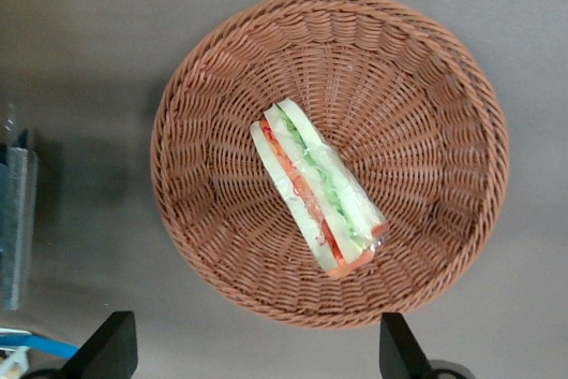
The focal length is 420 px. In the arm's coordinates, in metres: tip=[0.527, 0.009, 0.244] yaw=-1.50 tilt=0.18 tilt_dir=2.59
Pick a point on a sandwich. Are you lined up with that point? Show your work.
Sandwich: pixel (317, 188)
Spot straight below the gripper: (297, 189)
Error right in the image ~ 0.015 m
Error up in the image ~ 0.002 m
Image right, in the arm's axes = (cos(yaw), sin(yaw)) = (cos(-1.50), sin(-1.50)) = (0.071, -0.997)
Image up, in the arm's axes = (-sin(yaw), cos(yaw)) = (0.997, 0.071)
Move = error right * image right + error up * image up = 0.015 * (0.071, -0.997) + 0.002 * (0.997, 0.071) = (0.003, -0.015) m
Target = tip + move = (0.527, 0.009) + (0.003, -0.015) = (0.530, -0.006) m
Length of the move = sqrt(0.003**2 + (-0.015)**2) = 0.015 m
Lined up (within 0.02 m)? 0.015 < 0.02, so yes
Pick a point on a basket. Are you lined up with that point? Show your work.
Basket: pixel (439, 83)
Spot straight below the gripper: (297, 189)
Error right in the image ~ 0.109 m
Error up in the image ~ 0.075 m
Image right, in the arm's axes = (cos(yaw), sin(yaw)) = (cos(-1.50), sin(-1.50)) = (0.071, -0.997)
Image up, in the arm's axes = (-sin(yaw), cos(yaw)) = (0.997, 0.071)
Move = error right * image right + error up * image up = 0.109 * (0.071, -0.997) + 0.075 * (0.997, 0.071) = (0.083, -0.103) m
Target = tip + move = (0.527, 0.009) + (0.083, -0.103) = (0.610, -0.094) m
Length of the move = sqrt(0.083**2 + (-0.103)**2) = 0.132 m
Lined up (within 0.02 m)? 0.132 >= 0.02, so no
